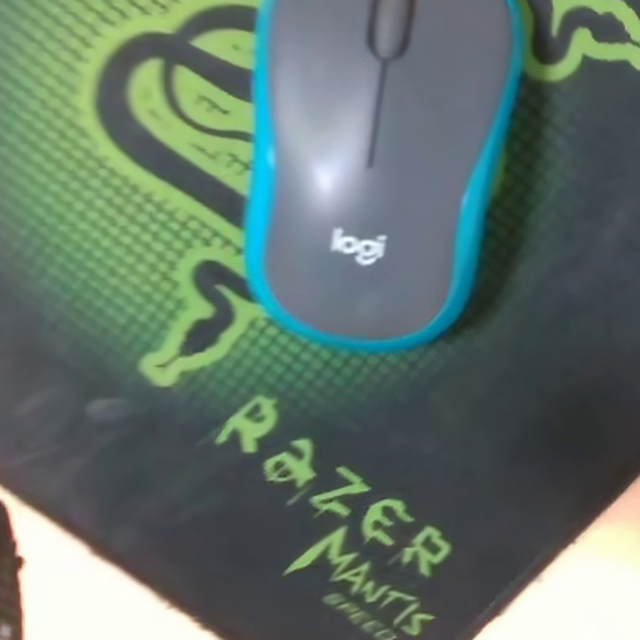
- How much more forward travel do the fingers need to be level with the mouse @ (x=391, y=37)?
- 0.122 meters
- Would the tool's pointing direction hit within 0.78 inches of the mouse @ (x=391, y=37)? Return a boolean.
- False
